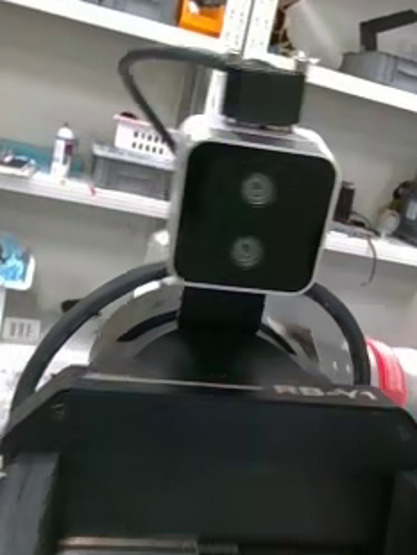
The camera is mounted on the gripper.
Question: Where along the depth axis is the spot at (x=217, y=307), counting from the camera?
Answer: 0.22 m.

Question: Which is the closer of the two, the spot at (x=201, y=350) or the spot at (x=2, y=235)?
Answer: The spot at (x=201, y=350).

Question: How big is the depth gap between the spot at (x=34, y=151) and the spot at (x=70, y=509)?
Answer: 2.50 m.

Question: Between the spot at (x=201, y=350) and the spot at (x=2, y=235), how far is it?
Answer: 2.53 m.

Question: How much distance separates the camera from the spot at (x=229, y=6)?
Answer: 2.42 m.

